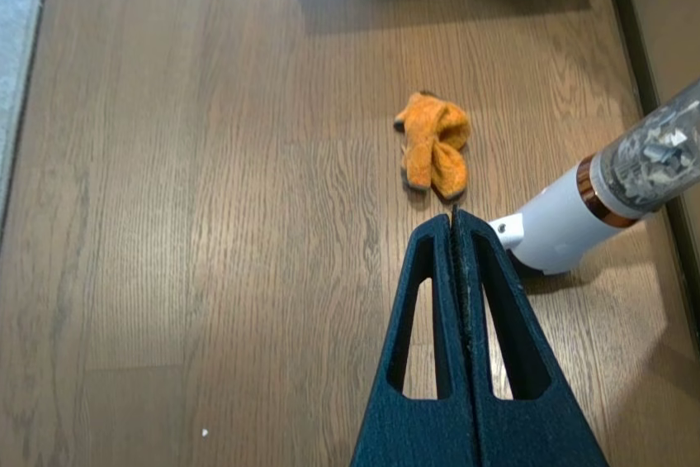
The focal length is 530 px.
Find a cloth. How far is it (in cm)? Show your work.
Position in the image: (434, 145)
Endpoints: (428, 190), (433, 95)
Apparent span = sqrt((433 - 428)^2 + (190 - 95)^2) = 95 px
Physical span ≈ 12.8 cm
Distance from the camera = focal length * physical span / apparent span = 530 * 12.8 / 95 = 71.4 cm
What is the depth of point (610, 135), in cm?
73.7
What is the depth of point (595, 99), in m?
0.757
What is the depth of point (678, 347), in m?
0.641
